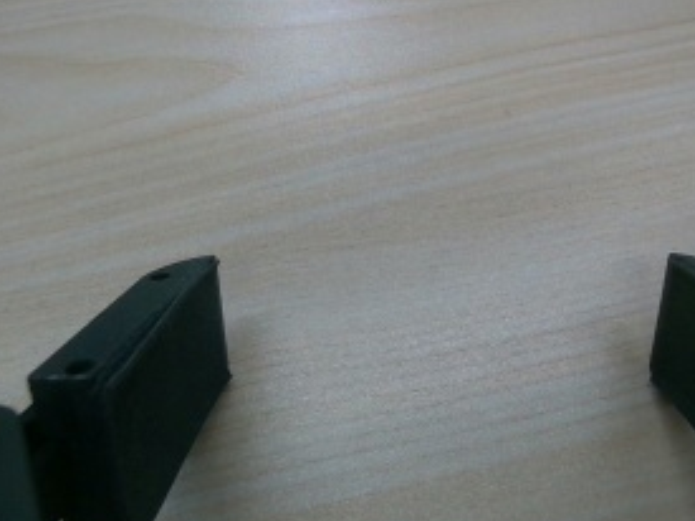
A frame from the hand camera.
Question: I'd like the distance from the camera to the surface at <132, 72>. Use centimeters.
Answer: It's roughly 15.0 centimeters from the lens.

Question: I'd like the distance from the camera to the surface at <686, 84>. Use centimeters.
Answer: It's roughly 13.6 centimeters from the lens.

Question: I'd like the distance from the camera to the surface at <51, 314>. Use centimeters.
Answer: It's roughly 11.9 centimeters from the lens.

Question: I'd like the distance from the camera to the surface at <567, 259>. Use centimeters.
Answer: It's roughly 11.6 centimeters from the lens.

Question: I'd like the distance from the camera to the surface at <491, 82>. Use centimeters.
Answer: It's roughly 14.1 centimeters from the lens.

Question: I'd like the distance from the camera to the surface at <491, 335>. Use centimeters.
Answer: It's roughly 11.0 centimeters from the lens.

